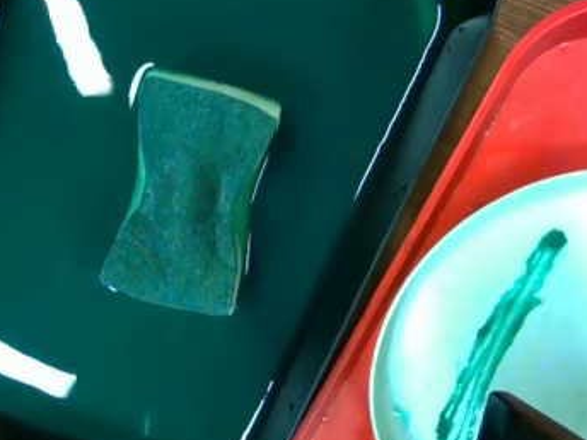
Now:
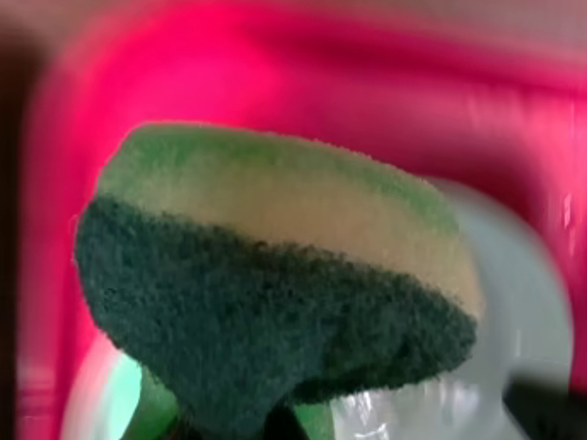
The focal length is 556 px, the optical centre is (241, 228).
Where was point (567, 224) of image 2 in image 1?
out of view
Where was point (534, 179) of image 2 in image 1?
out of view
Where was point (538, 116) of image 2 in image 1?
out of view
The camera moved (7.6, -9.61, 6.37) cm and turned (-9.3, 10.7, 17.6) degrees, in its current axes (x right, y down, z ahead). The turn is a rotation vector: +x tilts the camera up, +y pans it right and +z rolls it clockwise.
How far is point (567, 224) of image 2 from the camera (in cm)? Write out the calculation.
Same point in image 1: out of view, so can't triangulate
Depth ~ 21.7 cm
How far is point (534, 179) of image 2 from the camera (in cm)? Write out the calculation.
Same point in image 1: out of view, so can't triangulate
Depth ~ 20.6 cm
